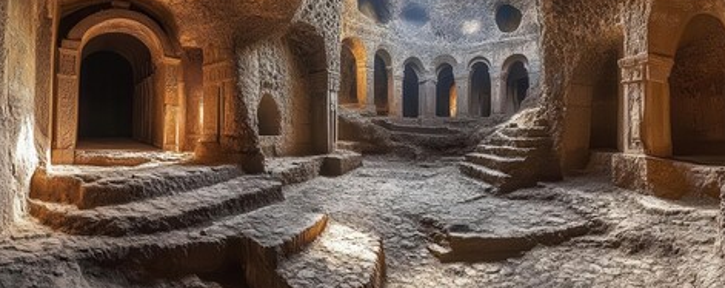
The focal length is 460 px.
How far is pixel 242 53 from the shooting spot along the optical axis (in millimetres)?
8207

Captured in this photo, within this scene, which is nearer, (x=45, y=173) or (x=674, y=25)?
(x=45, y=173)

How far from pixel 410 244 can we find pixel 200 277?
9.24 ft

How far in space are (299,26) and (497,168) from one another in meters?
5.18

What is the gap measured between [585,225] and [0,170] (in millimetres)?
6919

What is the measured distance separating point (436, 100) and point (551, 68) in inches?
565

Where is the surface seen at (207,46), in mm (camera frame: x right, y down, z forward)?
(-2860, -1783, 8406)

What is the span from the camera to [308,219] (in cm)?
560

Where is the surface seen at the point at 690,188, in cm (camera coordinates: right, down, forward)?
(463, 63, 661)

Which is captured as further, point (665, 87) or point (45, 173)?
point (665, 87)

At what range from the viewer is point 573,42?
894cm

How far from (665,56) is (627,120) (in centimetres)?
115

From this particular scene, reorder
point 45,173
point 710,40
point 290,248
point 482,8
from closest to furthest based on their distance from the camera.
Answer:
point 290,248
point 45,173
point 710,40
point 482,8

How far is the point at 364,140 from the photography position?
13.8 metres

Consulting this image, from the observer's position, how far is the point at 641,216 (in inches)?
244

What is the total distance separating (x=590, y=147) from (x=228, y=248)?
25.5 ft

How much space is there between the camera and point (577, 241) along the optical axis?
603cm

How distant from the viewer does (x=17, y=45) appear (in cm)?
514

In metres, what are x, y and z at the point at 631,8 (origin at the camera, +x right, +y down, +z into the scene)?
(4.38, -2.21, 7.54)

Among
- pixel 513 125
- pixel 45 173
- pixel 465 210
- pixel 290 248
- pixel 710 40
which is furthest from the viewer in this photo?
pixel 513 125

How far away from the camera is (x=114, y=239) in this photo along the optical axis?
14.7 feet

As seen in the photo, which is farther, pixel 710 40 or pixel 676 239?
pixel 710 40

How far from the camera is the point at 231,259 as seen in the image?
15.8 feet
